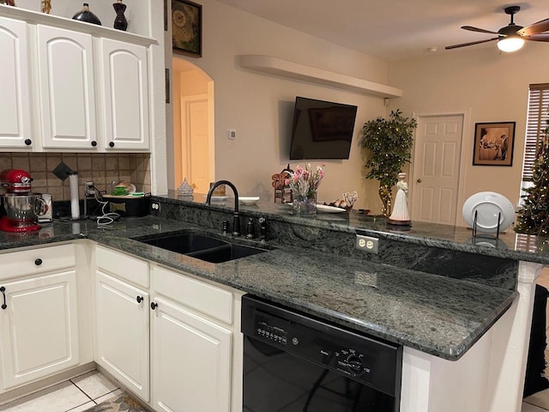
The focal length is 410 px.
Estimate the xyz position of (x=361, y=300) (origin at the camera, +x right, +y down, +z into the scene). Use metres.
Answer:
(0.30, 0.32, 1.40)

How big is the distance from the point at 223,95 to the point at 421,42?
3185 mm

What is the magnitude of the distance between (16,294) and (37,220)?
56cm

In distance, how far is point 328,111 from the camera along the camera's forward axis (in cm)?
594

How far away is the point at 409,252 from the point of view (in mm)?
1769

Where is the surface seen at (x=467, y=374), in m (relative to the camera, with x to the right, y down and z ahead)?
(0.67, 0.59, 1.43)

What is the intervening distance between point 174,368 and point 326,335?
0.98 metres

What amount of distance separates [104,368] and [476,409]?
2063 millimetres

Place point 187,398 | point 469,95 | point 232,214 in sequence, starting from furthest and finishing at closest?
point 469,95
point 232,214
point 187,398

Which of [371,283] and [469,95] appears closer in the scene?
[371,283]

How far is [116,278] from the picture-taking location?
2289 millimetres

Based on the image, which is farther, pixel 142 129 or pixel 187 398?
pixel 142 129

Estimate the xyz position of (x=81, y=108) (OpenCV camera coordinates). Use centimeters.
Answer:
(-125, -63, 267)

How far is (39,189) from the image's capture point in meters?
2.85

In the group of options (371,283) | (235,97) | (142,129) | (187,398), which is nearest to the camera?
(371,283)

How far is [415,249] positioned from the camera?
1747 mm

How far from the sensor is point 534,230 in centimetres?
444

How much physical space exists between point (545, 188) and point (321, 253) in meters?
3.54

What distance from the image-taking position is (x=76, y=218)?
2832 millimetres

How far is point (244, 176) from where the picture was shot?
16.8 feet

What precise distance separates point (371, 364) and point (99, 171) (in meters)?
2.66

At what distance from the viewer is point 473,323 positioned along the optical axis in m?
1.24
